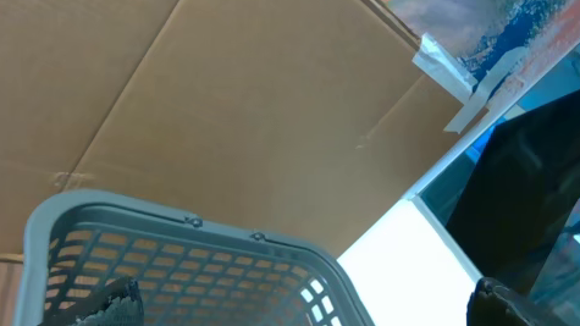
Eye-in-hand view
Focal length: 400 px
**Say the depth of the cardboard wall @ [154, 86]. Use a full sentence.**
The distance between the lens and the cardboard wall @ [154, 86] is 0.479 metres.

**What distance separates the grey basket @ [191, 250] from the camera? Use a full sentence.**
The grey basket @ [191, 250] lies at roughly 0.487 metres from the camera.

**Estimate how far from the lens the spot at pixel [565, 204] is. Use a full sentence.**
Relative to the camera, the spot at pixel [565, 204] sits at a depth of 0.667 metres.

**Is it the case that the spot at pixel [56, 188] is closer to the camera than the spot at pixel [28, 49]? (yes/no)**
no

